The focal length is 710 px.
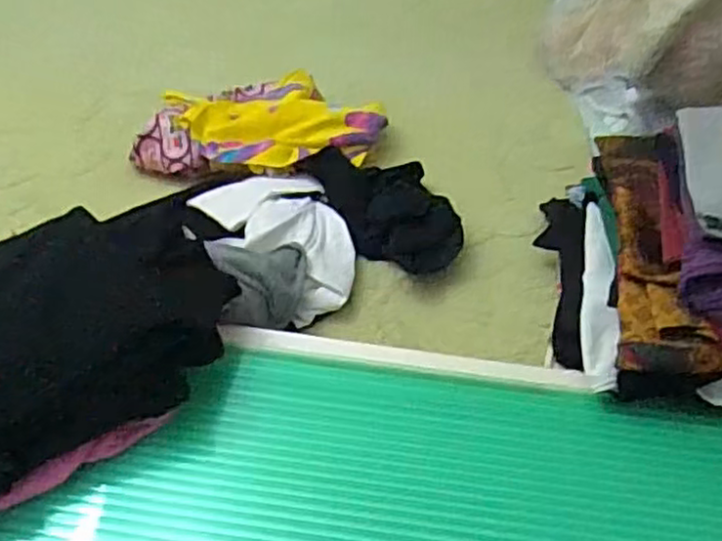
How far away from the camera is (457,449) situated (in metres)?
0.679

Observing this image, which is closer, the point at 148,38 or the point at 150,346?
the point at 150,346

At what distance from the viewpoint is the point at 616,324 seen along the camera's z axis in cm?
66.5

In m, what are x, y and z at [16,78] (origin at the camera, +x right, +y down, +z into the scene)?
(-0.552, -0.307, 1.139)

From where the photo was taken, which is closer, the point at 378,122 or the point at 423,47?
the point at 378,122

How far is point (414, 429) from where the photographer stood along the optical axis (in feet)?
2.245

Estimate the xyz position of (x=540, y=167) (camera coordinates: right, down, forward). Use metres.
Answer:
(0.254, -0.146, 0.997)

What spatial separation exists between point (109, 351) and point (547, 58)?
0.911 metres

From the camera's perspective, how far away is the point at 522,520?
651 mm

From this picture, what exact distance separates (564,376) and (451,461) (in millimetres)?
134

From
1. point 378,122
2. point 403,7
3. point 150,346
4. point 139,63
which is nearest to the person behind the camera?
point 150,346

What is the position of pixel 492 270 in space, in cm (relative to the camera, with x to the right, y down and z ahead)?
(15.8, 0.1, 84.3)

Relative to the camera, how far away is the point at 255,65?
116.7 cm

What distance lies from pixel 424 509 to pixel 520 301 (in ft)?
0.875

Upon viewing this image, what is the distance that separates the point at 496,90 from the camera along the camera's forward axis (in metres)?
1.126

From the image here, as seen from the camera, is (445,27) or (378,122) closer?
(378,122)

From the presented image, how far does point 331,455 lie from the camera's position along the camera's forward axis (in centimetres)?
67.4

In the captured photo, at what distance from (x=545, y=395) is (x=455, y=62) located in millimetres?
704

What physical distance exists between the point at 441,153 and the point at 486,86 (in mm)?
205

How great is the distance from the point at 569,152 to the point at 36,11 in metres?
0.966

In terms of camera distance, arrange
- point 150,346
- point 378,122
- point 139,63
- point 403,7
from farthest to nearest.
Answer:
point 403,7 > point 139,63 > point 378,122 > point 150,346

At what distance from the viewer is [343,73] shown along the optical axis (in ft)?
3.679

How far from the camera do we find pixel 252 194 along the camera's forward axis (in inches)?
34.15
